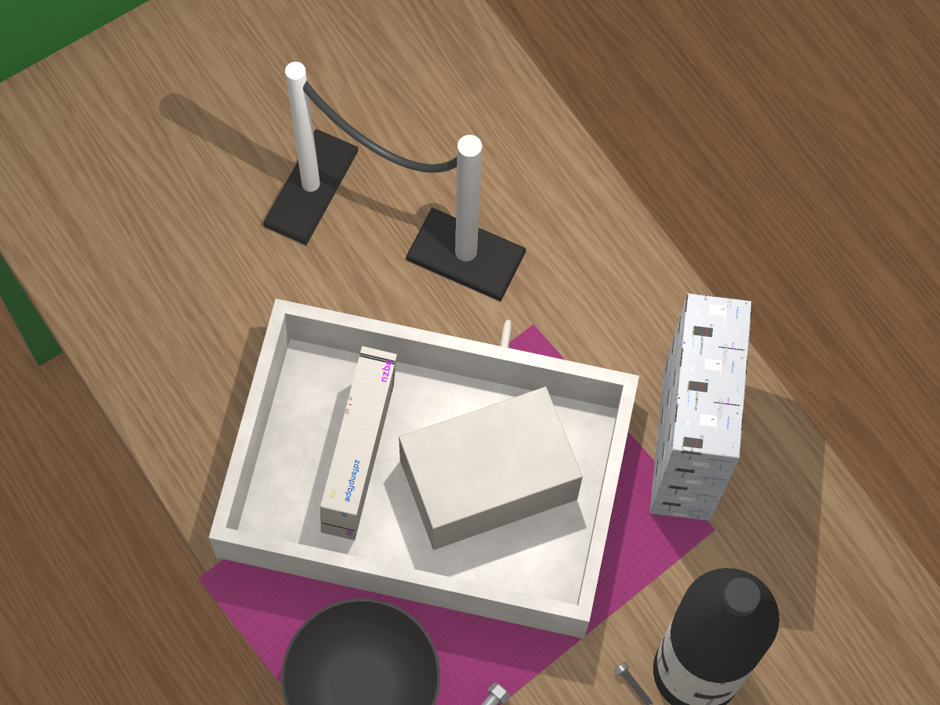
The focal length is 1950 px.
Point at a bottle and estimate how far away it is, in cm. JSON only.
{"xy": [715, 638], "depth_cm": 169.3}
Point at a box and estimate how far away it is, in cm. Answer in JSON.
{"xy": [489, 468], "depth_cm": 192.8}
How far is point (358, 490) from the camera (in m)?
1.90
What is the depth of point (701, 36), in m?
3.04
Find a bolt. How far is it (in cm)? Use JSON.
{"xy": [632, 682], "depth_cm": 192.7}
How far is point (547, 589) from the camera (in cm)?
196.7
